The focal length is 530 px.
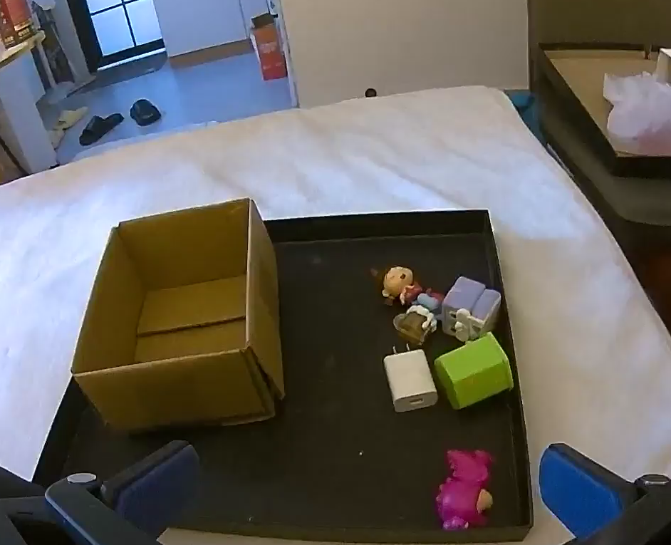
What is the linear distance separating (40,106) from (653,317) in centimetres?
343.1

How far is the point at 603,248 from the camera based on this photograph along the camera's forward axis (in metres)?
0.54

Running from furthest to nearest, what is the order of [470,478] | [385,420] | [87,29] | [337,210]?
1. [87,29]
2. [337,210]
3. [385,420]
4. [470,478]

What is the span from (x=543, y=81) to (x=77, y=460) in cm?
91.0

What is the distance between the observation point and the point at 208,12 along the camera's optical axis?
2.73m

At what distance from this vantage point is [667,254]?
69.1 cm

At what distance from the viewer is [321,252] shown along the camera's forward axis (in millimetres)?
601

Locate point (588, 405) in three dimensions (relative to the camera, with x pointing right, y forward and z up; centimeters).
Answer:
(21.2, 40.0, -10.9)

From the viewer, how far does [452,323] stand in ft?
1.56

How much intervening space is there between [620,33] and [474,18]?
3.055 ft

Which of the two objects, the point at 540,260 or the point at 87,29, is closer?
the point at 540,260

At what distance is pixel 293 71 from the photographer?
181.9cm

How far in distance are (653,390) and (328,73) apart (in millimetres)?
1687

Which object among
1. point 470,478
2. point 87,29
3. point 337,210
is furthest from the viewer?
point 87,29

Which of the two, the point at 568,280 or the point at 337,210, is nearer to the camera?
the point at 568,280

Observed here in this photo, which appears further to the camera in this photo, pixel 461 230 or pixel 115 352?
pixel 461 230

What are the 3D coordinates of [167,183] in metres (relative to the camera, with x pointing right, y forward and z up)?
(-0.267, 0.812, 0.144)

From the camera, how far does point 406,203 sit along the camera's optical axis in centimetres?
66.7

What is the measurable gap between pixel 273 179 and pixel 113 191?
11.49 inches

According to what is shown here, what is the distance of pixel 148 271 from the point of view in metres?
0.56

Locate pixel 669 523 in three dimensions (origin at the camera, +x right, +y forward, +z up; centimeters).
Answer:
(5.0, 6.2, -3.7)

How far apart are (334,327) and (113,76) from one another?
3.25 metres

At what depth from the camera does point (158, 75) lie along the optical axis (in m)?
2.88
